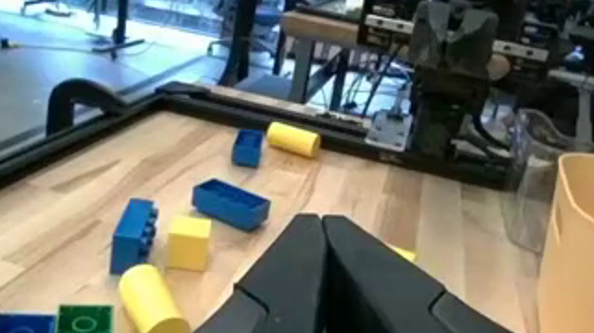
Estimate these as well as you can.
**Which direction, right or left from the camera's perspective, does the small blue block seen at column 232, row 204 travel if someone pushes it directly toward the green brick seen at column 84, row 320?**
Left

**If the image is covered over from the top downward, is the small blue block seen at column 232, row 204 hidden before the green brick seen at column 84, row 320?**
Yes

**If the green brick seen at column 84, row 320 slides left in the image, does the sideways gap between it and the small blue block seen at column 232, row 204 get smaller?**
No

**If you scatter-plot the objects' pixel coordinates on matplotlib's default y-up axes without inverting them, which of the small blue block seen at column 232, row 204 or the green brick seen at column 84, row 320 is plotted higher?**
The green brick

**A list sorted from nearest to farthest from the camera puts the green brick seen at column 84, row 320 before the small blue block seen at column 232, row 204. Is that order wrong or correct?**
Correct

